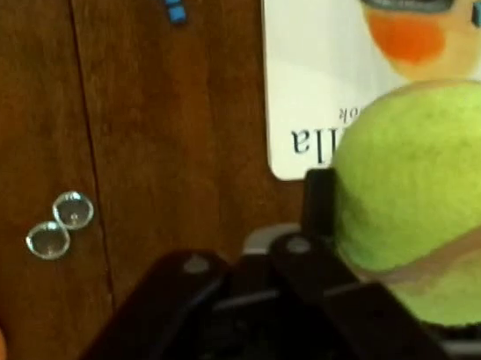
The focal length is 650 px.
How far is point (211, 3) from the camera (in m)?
0.329
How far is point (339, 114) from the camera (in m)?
0.347
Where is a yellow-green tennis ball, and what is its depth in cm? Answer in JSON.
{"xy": [455, 170], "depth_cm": 13.7}
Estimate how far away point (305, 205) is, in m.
0.142
